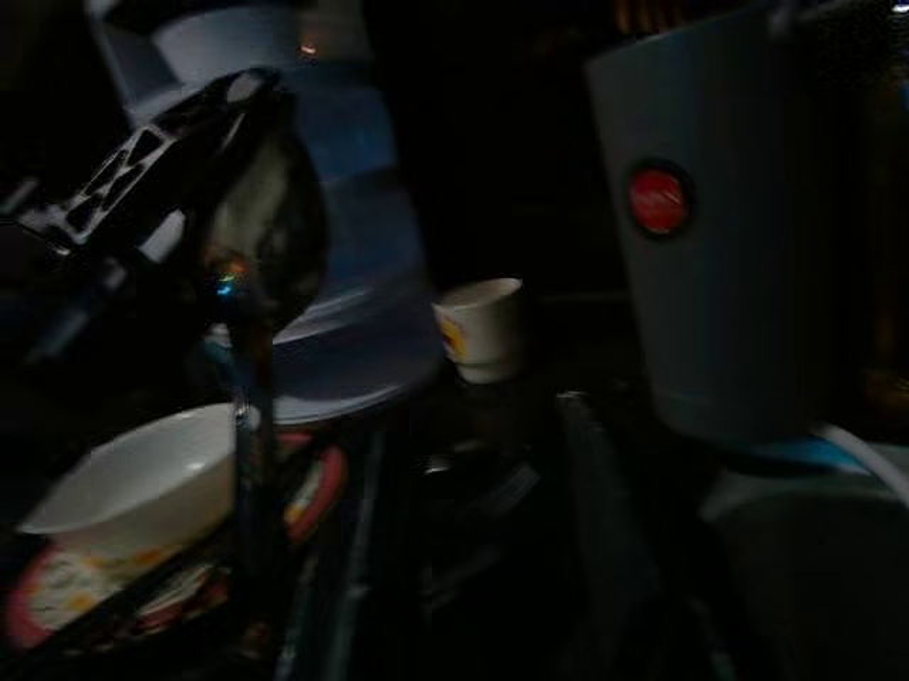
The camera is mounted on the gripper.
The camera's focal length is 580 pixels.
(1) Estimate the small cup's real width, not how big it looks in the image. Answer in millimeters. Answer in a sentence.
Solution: From the image, the width of the small cup is estimated at 79 millimeters.
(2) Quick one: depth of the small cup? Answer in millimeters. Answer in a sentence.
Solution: The camera's distance to the small cup comes out to 519 millimeters.
